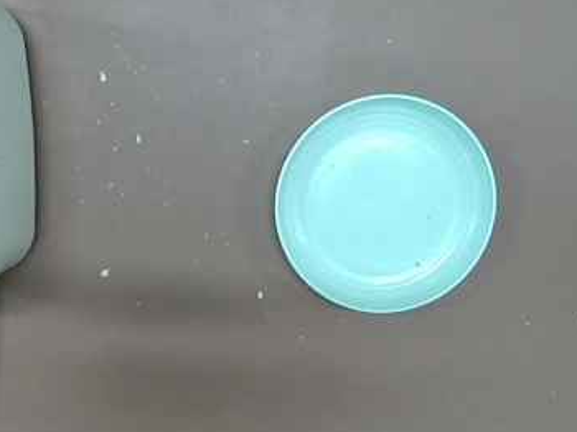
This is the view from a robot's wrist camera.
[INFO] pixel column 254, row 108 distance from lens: 0.592 m
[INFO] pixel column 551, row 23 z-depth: 0.604 m
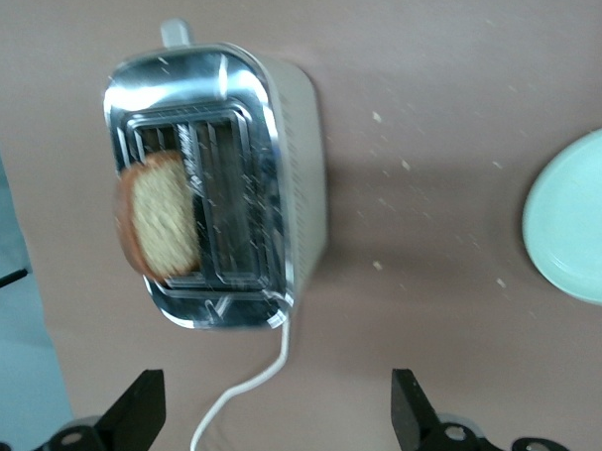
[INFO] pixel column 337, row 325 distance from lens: 0.539 m
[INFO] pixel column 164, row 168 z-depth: 0.324 m
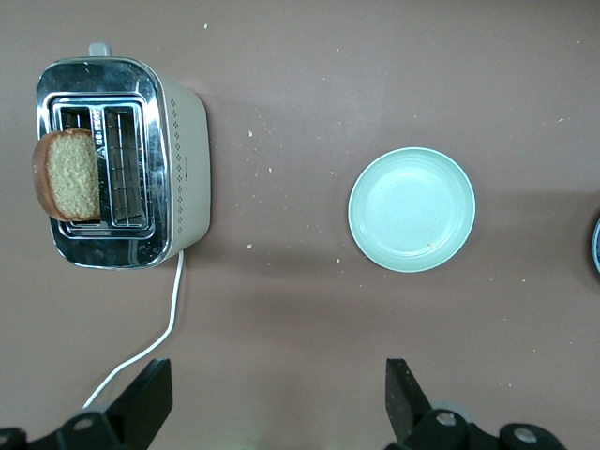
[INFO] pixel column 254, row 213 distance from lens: 0.603 m
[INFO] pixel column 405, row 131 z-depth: 0.570 m
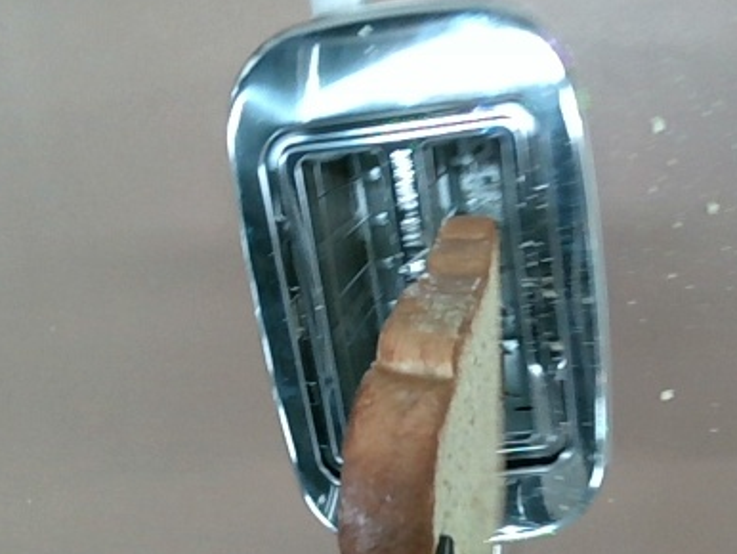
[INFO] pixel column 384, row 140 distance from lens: 0.306 m
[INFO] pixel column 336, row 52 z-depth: 0.303 m
